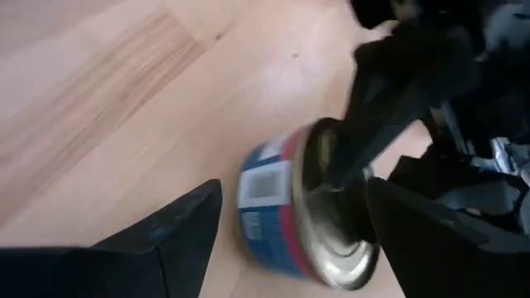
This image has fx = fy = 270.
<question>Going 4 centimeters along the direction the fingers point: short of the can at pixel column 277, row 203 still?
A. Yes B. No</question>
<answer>B</answer>
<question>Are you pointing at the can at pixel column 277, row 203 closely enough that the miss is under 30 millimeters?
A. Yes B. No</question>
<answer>A</answer>
